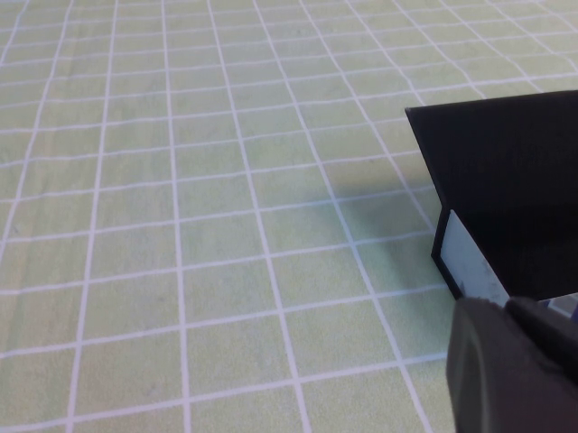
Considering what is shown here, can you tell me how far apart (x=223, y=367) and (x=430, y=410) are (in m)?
0.10

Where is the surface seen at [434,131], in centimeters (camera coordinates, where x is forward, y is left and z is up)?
(26.8, -7.3, 4.5)

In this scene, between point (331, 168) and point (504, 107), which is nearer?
point (504, 107)

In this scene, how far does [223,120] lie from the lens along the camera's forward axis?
419 millimetres

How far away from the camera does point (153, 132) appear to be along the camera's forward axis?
1.337 feet

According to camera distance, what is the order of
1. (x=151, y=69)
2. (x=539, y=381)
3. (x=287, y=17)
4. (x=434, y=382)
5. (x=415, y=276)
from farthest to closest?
1. (x=287, y=17)
2. (x=151, y=69)
3. (x=415, y=276)
4. (x=434, y=382)
5. (x=539, y=381)

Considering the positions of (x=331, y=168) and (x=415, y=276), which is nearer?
(x=415, y=276)

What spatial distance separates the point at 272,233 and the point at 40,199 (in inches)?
6.00

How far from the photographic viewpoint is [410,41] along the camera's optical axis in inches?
20.44

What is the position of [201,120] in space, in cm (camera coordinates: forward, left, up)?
(41.9, 6.4, 8.0)

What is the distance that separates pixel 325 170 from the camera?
0.37 meters

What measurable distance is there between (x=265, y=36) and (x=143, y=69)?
0.408 feet

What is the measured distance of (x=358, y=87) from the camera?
45.5 centimetres

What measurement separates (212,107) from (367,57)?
15.6cm

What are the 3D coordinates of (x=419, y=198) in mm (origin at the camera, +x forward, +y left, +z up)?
(346, -85, 16)

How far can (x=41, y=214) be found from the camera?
0.34 metres

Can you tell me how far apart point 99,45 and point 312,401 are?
0.42m

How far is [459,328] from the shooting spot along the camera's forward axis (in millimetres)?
107

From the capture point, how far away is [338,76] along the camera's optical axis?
18.45 inches

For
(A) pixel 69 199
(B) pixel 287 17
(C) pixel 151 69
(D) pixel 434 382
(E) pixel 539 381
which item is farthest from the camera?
(B) pixel 287 17

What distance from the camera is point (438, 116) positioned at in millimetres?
272

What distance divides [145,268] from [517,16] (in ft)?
1.53
